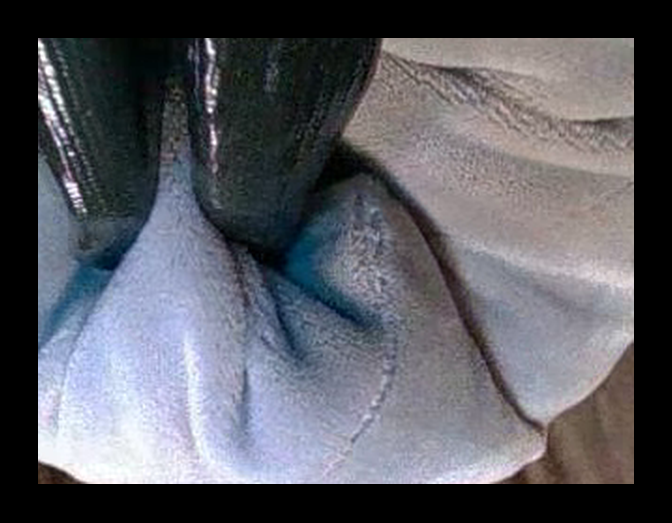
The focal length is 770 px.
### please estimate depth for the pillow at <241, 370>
8.6 centimetres

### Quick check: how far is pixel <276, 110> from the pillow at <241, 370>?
3.2 centimetres

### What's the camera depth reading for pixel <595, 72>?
10.4 centimetres

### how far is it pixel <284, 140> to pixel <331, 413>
3.5 centimetres

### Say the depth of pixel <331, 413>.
8.9 centimetres

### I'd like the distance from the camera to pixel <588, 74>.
10.5 centimetres

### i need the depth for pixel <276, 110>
6.7 centimetres

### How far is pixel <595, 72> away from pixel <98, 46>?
6.8 centimetres

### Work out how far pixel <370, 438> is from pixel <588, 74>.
5.5 centimetres

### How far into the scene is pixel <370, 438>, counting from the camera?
9.4 centimetres

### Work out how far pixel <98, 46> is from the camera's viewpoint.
6.2 centimetres

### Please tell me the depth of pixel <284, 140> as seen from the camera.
7.0 centimetres

